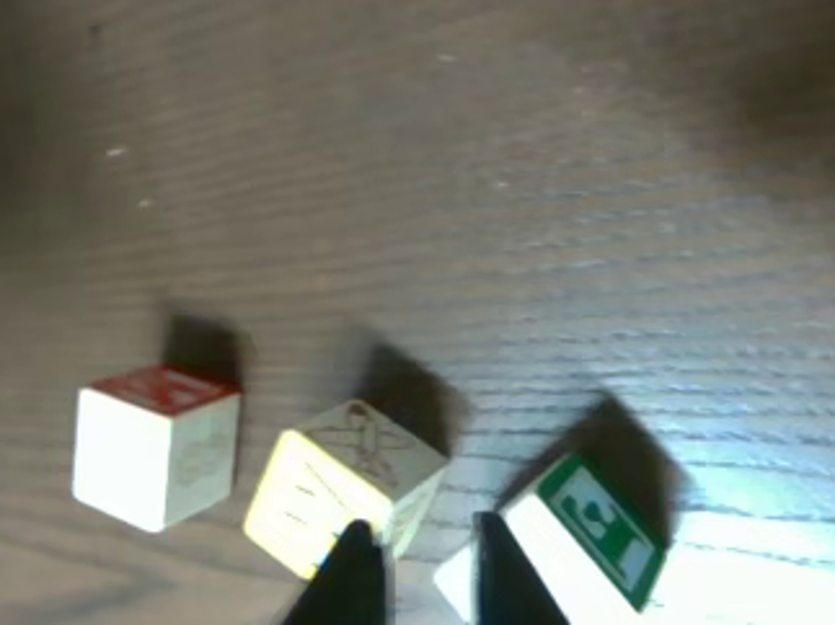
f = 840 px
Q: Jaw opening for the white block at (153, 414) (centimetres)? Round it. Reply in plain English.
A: The width of the white block at (153, 414) is 4 centimetres.
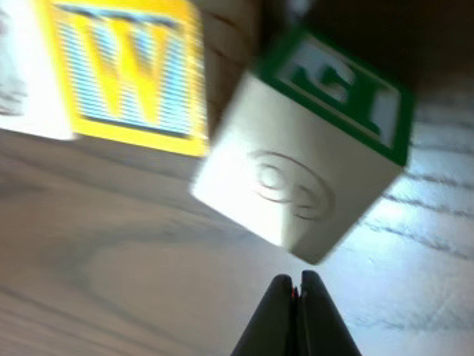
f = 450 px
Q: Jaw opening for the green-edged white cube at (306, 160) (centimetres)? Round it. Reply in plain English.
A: The width of the green-edged white cube at (306, 160) is 3 centimetres.
